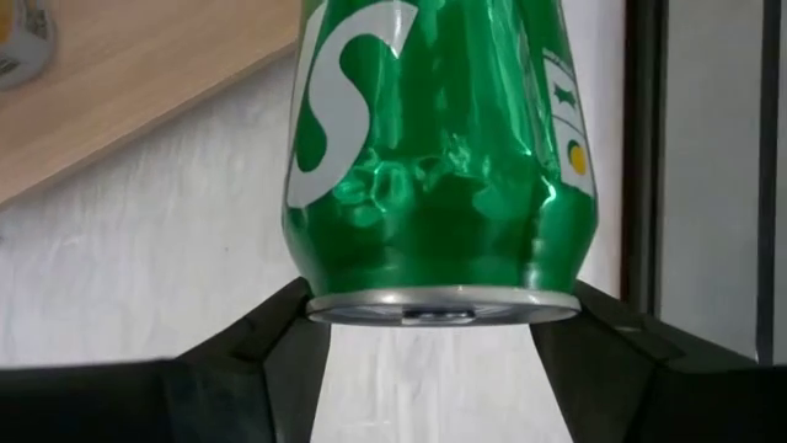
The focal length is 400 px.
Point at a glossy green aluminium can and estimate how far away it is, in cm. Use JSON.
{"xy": [438, 160], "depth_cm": 7.1}
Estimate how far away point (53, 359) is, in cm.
24.9
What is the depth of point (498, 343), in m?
0.304
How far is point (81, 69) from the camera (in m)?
0.202
